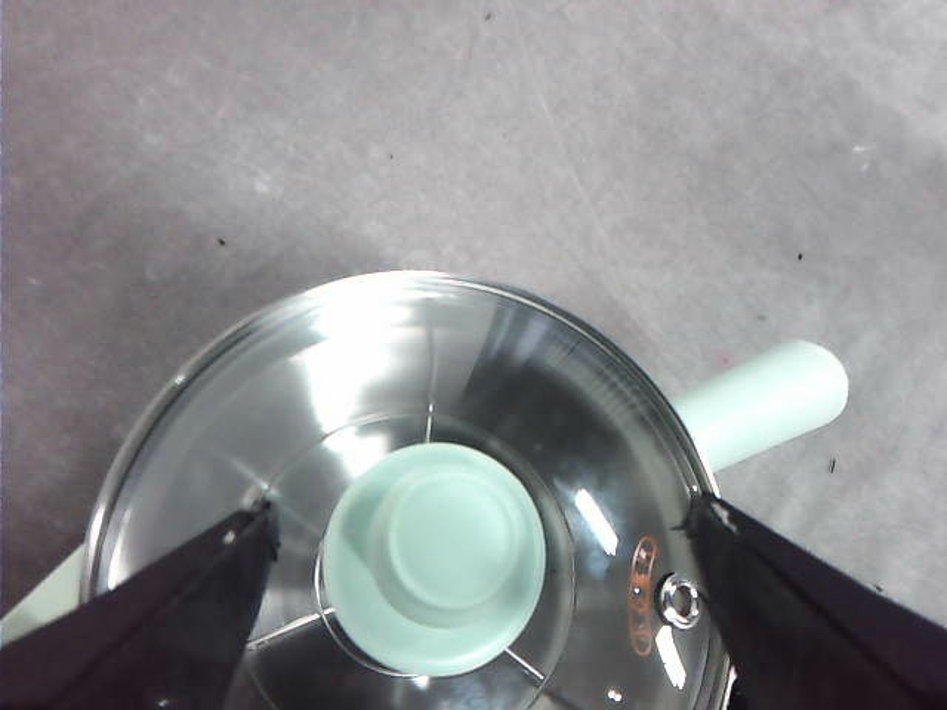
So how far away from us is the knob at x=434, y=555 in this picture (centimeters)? 12.8 cm
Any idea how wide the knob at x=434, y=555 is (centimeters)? 4.8 cm
